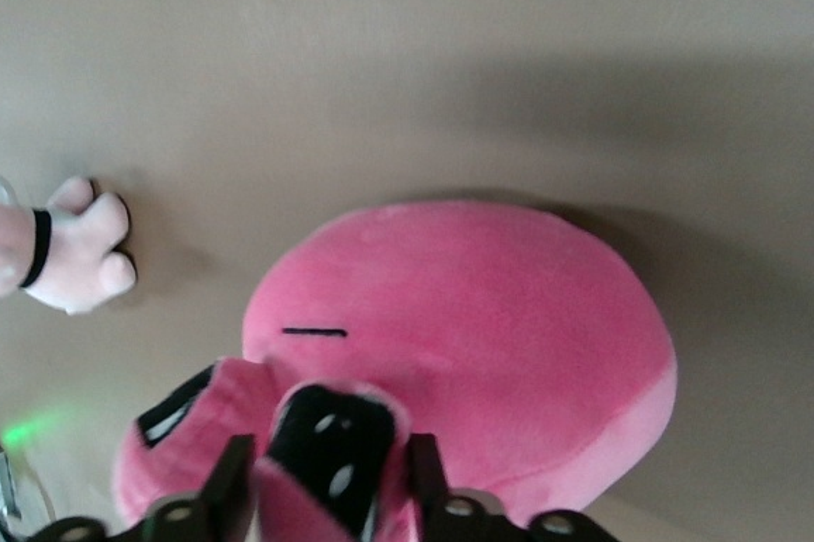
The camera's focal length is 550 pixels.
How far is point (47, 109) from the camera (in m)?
0.54
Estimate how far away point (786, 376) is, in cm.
22.5
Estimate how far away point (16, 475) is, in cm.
100.3
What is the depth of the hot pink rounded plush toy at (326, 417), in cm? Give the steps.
Physical size ~ 19.6 cm
Endpoints: (118, 504), (643, 287)
Apparent size = sqrt((643 - 118)**2 + (504 - 287)**2) = 568 px
Distance from the camera = focal length * physical size / apparent size = 550 * 19.6 / 568 = 19.0 cm
